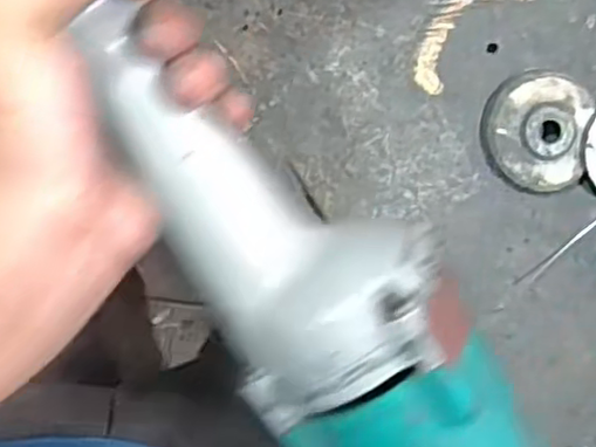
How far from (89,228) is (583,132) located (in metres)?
0.36

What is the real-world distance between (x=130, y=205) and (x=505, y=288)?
1.082 ft

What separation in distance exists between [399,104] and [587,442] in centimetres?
28.0

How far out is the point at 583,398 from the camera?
531 millimetres

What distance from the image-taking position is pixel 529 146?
0.50 metres

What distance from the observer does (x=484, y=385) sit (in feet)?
0.96

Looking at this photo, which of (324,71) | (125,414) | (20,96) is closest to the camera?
(20,96)

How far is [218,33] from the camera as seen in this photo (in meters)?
0.50

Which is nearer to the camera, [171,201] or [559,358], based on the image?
[171,201]

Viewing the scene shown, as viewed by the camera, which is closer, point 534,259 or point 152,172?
point 152,172

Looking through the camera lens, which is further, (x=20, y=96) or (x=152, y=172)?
(x=152, y=172)

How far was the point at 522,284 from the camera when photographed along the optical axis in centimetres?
52.1

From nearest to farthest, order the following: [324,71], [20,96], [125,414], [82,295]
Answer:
[20,96]
[82,295]
[324,71]
[125,414]

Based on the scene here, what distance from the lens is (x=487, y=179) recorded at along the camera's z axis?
0.51 metres

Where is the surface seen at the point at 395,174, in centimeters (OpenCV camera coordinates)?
(6.6, -3.3, 51.2)

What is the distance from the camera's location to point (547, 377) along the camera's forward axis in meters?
0.53

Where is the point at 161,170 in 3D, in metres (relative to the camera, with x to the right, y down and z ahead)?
(-0.048, -0.019, 0.278)

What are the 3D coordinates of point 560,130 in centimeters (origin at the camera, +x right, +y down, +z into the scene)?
(17.6, -6.3, 49.5)

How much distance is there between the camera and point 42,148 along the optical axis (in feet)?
0.80

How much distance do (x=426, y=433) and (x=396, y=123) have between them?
0.27m

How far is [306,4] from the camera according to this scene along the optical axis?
499 millimetres

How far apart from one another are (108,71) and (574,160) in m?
0.34

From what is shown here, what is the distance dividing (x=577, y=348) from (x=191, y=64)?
37.1cm
